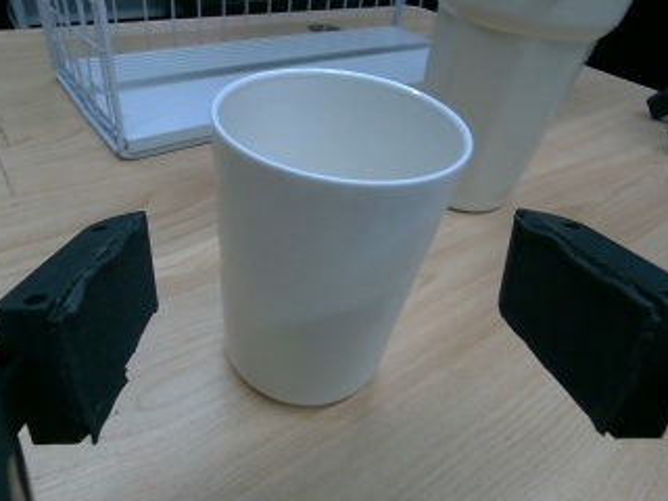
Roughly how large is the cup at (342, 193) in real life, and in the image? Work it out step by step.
True size ≈ 12.0 cm
Edges: (342, 72), (342, 399)
Size in the image = 399 − 72 = 327 px
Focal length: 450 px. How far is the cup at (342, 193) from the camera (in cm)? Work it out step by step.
Depth = focal length × true size / size in the image = 450 × 12.0 / 327 = 16.5 cm
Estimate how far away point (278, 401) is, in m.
0.17
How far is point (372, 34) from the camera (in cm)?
52.6
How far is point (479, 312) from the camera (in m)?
0.22
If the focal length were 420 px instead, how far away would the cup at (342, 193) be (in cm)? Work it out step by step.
Depth = focal length × true size / size in the image = 420 × 12.0 / 327 = 15.4 cm
